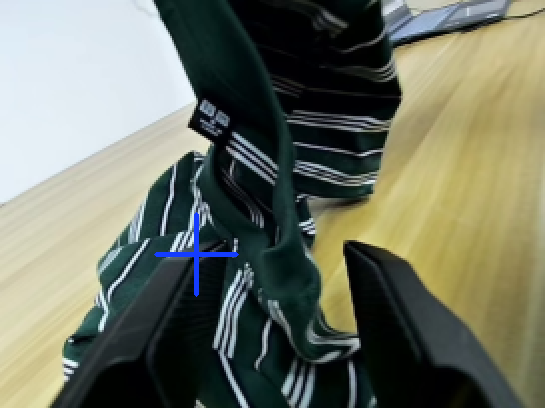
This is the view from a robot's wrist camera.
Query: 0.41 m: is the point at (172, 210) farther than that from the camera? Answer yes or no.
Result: No
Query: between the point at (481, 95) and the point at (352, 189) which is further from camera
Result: point at (481, 95)
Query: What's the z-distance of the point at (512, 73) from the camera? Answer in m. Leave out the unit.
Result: 0.286
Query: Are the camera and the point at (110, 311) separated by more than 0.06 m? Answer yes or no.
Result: Yes
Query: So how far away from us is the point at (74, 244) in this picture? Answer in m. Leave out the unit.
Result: 0.280
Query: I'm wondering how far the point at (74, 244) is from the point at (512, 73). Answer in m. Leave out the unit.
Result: 0.522
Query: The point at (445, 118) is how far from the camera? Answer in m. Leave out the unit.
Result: 0.256
